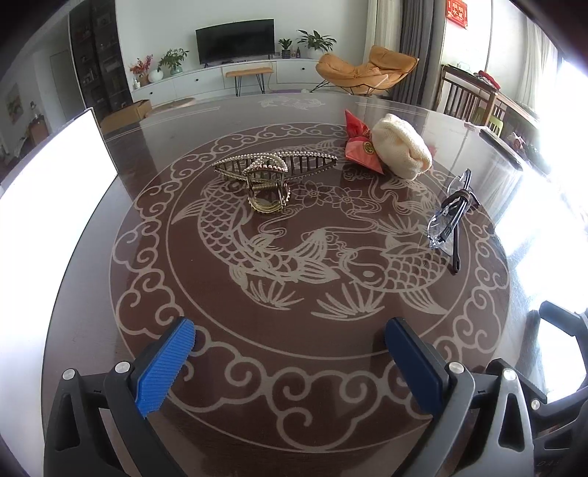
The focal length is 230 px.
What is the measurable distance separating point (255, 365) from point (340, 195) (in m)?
0.148

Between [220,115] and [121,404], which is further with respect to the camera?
[220,115]

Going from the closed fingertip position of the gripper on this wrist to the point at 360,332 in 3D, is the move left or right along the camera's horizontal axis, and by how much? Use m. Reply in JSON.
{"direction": "right", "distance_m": 0.042}

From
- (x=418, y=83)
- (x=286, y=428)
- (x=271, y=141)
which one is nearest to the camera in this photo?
(x=286, y=428)

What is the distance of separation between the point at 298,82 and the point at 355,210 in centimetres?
276.2

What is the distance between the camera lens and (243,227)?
16.5cm

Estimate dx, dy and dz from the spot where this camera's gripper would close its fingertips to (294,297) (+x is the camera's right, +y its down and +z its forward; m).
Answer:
(0.004, -0.009, 0.001)

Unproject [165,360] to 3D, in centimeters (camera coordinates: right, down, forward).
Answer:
(-5.4, 4.7, 8.1)

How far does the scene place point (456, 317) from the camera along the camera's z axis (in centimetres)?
11.8

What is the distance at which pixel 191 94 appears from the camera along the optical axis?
201.3cm

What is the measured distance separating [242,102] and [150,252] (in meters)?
0.366

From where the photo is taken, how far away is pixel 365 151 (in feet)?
0.643

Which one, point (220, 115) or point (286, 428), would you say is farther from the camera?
point (220, 115)

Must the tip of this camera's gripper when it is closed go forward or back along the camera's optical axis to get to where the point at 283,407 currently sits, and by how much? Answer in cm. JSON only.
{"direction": "back", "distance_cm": 3.6}

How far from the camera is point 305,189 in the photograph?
0.190 metres

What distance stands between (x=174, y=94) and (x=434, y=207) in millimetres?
2983

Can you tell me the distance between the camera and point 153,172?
0.221 metres

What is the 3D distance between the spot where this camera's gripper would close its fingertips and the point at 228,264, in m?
0.050

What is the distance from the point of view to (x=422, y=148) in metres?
0.163

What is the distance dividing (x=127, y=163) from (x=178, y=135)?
3.50 inches

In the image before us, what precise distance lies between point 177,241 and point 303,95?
16.00 inches

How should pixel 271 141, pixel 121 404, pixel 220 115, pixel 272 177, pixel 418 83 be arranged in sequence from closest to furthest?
1. pixel 121 404
2. pixel 272 177
3. pixel 271 141
4. pixel 220 115
5. pixel 418 83

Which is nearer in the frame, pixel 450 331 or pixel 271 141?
pixel 450 331

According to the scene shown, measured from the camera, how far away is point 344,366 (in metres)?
0.107

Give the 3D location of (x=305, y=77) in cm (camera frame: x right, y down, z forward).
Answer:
(21.0, -207.0, 205.4)

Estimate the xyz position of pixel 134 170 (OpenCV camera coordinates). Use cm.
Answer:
(-19.9, -10.8, 23.0)

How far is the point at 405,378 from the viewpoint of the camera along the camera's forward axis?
83mm
